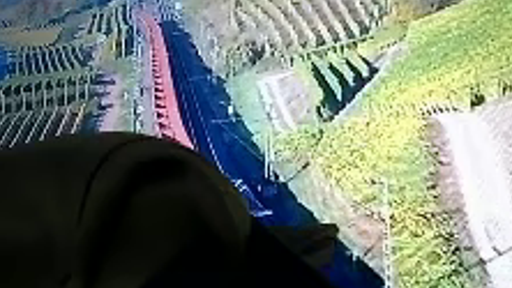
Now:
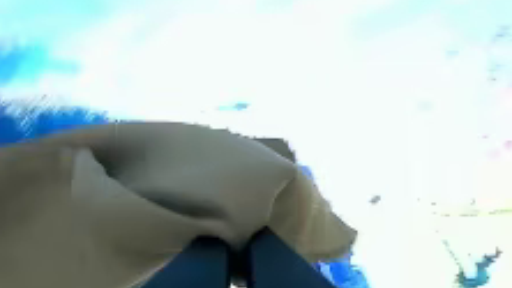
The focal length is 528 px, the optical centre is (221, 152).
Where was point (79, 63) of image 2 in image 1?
out of view
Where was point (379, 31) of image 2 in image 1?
out of view
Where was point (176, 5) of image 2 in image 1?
out of view
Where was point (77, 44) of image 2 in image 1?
out of view
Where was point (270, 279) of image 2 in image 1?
on the gripper
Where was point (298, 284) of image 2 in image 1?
on the gripper
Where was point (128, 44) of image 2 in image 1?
out of view
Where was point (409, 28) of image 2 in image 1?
out of view
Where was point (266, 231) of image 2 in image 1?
on the gripper
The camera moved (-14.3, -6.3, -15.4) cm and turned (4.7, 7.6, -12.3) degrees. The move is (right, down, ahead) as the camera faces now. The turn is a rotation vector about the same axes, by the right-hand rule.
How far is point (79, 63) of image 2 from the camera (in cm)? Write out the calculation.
In image 1: out of view, so can't triangulate
Depth by eye ≈ 58.3 cm
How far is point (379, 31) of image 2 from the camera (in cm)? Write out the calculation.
In image 1: out of view, so can't triangulate
Depth by eye ≈ 56.6 cm
